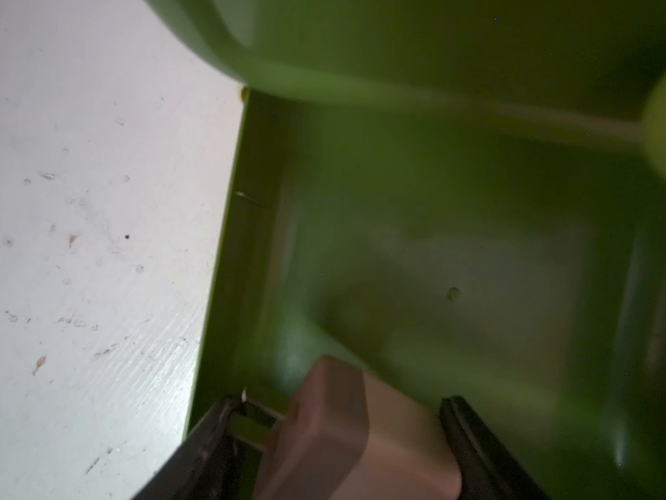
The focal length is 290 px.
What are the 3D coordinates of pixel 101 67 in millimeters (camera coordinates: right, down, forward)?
(-122, -90, 160)

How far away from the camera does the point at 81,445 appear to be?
0.16 metres

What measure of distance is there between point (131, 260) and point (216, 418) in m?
0.11

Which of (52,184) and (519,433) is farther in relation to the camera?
(52,184)

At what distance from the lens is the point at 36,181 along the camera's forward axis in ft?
0.53

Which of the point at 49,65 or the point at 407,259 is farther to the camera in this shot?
the point at 49,65

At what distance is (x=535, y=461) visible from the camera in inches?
4.80

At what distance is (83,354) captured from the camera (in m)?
0.16

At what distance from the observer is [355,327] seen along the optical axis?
135 millimetres

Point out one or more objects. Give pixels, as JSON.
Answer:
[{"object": "open drawer", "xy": [484, 280]}]

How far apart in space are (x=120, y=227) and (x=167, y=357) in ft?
0.22

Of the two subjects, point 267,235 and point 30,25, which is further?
point 30,25

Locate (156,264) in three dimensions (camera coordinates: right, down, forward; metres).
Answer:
(-0.090, 0.007, 0.155)

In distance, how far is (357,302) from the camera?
136 mm

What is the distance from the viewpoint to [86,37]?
0.529 feet

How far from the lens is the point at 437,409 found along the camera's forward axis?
0.13 metres

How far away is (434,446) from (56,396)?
189 millimetres

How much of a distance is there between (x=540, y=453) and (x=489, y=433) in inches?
3.16
